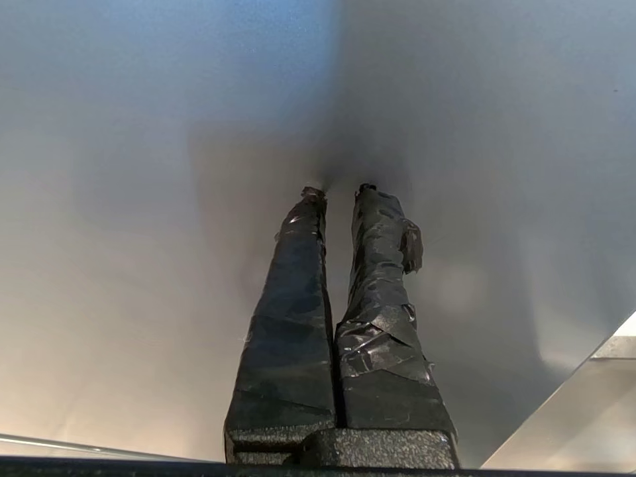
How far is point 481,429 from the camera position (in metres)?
0.248

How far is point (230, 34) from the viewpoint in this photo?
10.0cm

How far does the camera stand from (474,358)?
0.194 metres

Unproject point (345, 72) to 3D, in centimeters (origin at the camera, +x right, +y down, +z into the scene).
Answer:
(0.6, -4.0, 10.6)

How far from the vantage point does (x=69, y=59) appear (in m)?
0.105

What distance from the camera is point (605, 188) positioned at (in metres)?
0.129

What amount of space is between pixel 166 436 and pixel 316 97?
0.272 metres

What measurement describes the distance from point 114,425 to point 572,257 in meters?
0.285

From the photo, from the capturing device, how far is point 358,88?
10.9 cm

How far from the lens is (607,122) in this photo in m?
0.114

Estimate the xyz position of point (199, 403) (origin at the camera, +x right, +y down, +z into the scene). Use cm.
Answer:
(-7.0, 9.7, 24.6)

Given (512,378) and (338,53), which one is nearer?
(338,53)

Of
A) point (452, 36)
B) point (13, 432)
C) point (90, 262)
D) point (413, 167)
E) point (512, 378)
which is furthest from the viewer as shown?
point (13, 432)

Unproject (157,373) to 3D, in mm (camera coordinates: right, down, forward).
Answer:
(-86, 72, 222)

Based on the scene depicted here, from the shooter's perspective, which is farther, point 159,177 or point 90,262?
point 90,262

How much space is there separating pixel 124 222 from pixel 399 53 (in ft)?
0.333

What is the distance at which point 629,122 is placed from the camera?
11.4cm

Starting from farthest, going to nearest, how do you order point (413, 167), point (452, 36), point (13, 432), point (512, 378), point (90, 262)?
point (13, 432) > point (512, 378) > point (90, 262) > point (413, 167) > point (452, 36)

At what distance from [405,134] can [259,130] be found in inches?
1.54

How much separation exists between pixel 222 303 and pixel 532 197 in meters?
0.117

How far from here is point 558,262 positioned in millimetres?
150

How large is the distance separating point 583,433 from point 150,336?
577 mm

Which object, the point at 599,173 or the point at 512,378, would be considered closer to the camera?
the point at 599,173
